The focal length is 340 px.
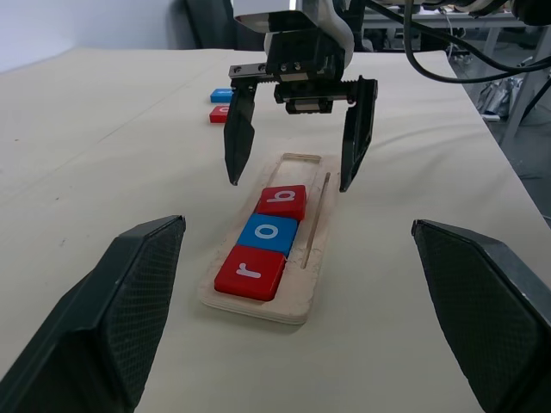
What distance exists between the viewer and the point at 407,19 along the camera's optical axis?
0.232 metres

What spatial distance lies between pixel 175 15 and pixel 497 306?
1.343 metres

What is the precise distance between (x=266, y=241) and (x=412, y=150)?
0.191m

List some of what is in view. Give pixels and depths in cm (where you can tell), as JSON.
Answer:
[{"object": "loose red block", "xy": [220, 113]}, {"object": "loose blue block", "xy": [222, 95], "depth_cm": 42.8}]

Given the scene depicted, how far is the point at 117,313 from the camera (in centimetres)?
6.1

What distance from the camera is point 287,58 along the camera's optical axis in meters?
0.191

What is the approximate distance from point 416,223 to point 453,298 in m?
0.030

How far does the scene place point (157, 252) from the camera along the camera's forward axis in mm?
78

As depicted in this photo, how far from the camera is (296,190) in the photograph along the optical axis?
0.756ft

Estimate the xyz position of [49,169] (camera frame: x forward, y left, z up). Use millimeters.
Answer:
(304, 204, 35)

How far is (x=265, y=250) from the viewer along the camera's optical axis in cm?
18.4

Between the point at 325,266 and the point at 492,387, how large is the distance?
0.422 feet

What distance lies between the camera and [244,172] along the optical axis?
28.0 cm

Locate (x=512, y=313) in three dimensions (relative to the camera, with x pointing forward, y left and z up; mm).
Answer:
(61, -44, -19)

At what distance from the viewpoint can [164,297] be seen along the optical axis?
3.19 inches

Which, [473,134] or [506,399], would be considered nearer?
[506,399]

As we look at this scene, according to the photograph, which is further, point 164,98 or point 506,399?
point 164,98
